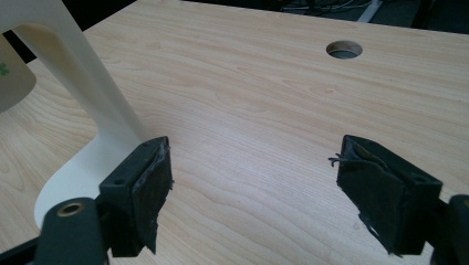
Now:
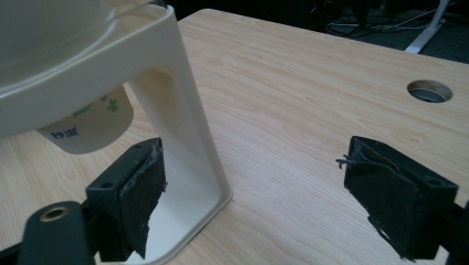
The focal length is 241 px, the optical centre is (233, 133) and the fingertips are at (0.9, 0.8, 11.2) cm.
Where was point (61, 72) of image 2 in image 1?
out of view
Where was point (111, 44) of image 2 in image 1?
out of view
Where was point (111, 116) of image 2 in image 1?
[4, 80]
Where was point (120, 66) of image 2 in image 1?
out of view
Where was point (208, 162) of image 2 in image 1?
[128, 126]
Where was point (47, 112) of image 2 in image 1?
out of view
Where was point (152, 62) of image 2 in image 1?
[19, 15]
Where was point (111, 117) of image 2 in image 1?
[3, 81]
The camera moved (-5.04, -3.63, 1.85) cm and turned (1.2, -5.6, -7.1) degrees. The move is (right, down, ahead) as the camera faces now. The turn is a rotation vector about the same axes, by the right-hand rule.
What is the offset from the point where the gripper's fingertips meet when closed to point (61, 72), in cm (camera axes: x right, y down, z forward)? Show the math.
Same point in image 1: out of view, so can't triangulate
Estimated depth ~ 9.7 cm
Right of the camera = (x - centre x) * depth / focal length = (61 - 233) * 9.7 / 241 = -6.9 cm
Down from the camera = (y - centre y) * depth / focal length = (72 - 133) * 9.7 / 241 = -2.5 cm
Offset = (right, down, depth) - fingertips = (-6.9, -2.5, 9.7) - (0.9, 0.8, 11.2) = (-7.8, -3.3, -1.5) cm
Is that point where the fingertips would close? no
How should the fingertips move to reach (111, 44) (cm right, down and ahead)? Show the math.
Same point in image 1: out of view, so can't triangulate
Estimated depth ~ 10.7 cm
Right of the camera = (x - centre x) * depth / focal length = (111 - 233) * 10.7 / 241 = -5.4 cm
Down from the camera = (y - centre y) * depth / focal length = (44 - 133) * 10.7 / 241 = -4.0 cm
Offset = (right, down, depth) - fingertips = (-5.4, -4.0, 10.7) - (0.9, 0.8, 11.2) = (-6.3, -4.8, -0.5) cm
Is that point where the fingertips would close? no
